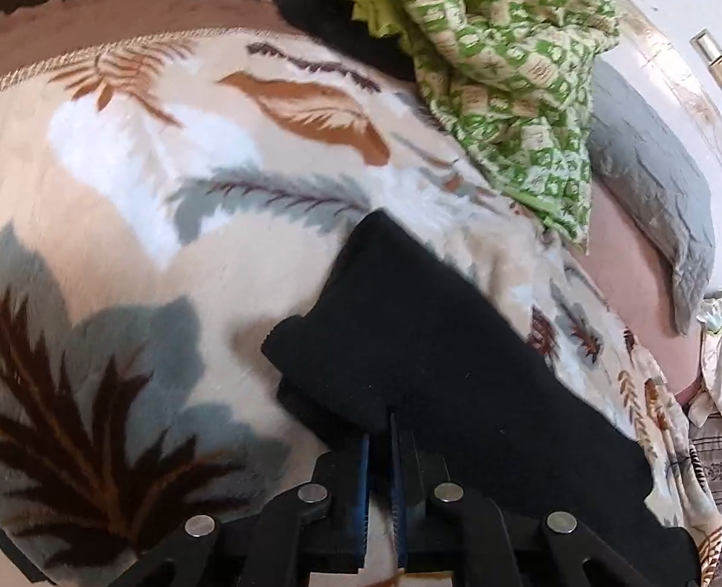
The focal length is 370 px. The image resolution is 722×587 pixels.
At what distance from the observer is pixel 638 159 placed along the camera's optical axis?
50.1 cm

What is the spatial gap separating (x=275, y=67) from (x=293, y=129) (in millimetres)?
116

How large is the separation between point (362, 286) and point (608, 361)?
1.421 feet

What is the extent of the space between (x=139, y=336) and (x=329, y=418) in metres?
0.074

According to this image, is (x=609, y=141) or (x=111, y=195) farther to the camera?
(x=609, y=141)

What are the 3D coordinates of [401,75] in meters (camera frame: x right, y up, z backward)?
(0.059, 0.342, -0.497)

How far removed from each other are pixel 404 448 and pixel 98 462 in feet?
0.313

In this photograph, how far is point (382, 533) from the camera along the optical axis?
0.120m

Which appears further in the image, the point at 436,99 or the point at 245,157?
the point at 436,99

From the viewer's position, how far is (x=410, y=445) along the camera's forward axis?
94mm

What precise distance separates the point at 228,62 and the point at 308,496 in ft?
1.018

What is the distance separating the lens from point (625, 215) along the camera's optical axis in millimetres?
588

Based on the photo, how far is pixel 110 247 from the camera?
0.383 feet

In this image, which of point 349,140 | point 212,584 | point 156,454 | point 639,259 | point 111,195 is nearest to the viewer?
point 212,584

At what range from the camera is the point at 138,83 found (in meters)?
0.172

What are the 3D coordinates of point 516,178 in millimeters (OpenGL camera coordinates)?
(209, 161, -452)

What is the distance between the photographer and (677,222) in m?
0.505

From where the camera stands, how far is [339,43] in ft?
1.424

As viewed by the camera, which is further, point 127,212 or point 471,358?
point 471,358

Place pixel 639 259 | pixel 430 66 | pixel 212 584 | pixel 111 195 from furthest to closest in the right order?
pixel 639 259, pixel 430 66, pixel 111 195, pixel 212 584

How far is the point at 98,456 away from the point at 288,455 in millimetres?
66

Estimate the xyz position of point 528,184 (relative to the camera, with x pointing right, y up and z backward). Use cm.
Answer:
(23.0, 15.7, -45.8)

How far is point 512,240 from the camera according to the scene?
28.0 centimetres
